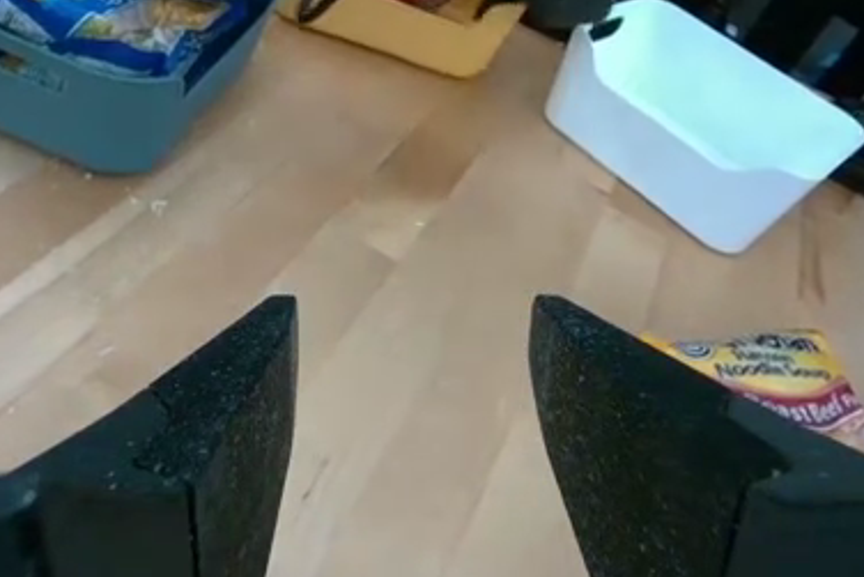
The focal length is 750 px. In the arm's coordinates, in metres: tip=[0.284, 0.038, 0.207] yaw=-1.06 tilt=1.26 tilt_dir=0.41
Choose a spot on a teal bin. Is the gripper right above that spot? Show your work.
Teal bin: pixel (109, 120)
Where the gripper would land: below the image
Offset right in the image: about -0.090 m
Offset up in the image: about 0.257 m
Image right, in the arm's axes = (cos(yaw), sin(yaw)) = (cos(-1.06), sin(-1.06)) = (0.489, -0.872)
Image up, in the arm's axes = (-sin(yaw), cos(yaw)) = (0.872, 0.489)
Move = offset right * image right + offset up * image up = -0.090 * (0.489, -0.872) + 0.257 * (0.872, 0.489) = (0.180, 0.204) m
Goal = tip + move = (0.284, 0.038) + (0.180, 0.204) = (0.464, 0.242) m
Distance to move = sqrt(0.180^2 + 0.204^2) = 0.272 m
Lined up (within 0.02 m)? 0.272 >= 0.02, so no
